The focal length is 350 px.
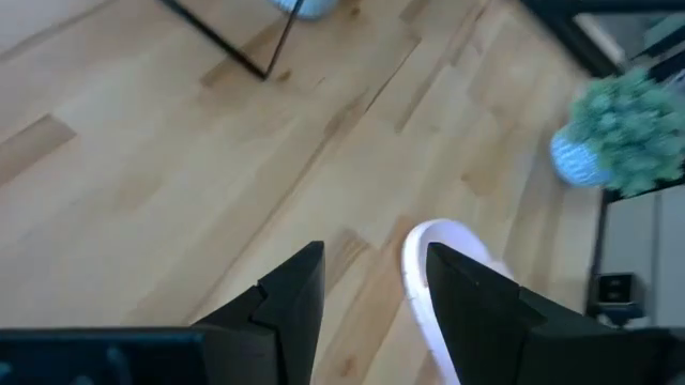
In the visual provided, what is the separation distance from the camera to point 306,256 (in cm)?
9.3

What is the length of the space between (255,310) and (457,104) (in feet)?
1.44

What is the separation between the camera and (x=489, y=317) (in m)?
0.07

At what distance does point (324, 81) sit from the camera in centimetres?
36.1

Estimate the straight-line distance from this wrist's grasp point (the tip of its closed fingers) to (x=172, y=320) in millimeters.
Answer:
199

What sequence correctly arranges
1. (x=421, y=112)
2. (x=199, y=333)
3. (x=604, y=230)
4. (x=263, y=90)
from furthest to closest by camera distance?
(x=604, y=230), (x=421, y=112), (x=263, y=90), (x=199, y=333)

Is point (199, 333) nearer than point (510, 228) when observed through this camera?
Yes

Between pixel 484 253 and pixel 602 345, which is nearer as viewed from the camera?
pixel 602 345

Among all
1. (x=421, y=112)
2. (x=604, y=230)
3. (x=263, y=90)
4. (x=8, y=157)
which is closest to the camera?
(x=8, y=157)

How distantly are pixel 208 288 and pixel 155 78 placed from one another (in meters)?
0.18

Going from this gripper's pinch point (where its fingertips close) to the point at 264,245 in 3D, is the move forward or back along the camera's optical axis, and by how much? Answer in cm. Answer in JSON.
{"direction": "forward", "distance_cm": 17.6}

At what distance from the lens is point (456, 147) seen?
1.380ft

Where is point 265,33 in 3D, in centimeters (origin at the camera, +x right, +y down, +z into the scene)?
(-8.0, -16.3, 34.7)

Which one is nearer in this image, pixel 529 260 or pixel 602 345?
pixel 602 345

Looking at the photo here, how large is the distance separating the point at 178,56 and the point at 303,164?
143 millimetres

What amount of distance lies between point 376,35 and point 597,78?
50.2 centimetres

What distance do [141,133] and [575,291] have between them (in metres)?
0.52

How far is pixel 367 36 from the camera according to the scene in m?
0.41

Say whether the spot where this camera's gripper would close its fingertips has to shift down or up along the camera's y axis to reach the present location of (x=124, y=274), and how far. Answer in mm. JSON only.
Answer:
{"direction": "down", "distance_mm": 35}

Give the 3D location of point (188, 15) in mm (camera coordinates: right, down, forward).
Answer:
(-144, -166, 317)

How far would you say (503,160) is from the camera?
0.45 metres

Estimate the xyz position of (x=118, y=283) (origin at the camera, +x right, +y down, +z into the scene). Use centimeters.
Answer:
(-15.5, 6.0, 23.4)

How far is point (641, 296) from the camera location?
0.40m

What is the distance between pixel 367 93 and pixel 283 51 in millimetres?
99

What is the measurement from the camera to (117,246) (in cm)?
24.0

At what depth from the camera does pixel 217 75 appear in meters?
0.31

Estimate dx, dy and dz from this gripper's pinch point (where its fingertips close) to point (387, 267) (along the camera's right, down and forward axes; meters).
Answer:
(0.031, 0.050, 0.221)
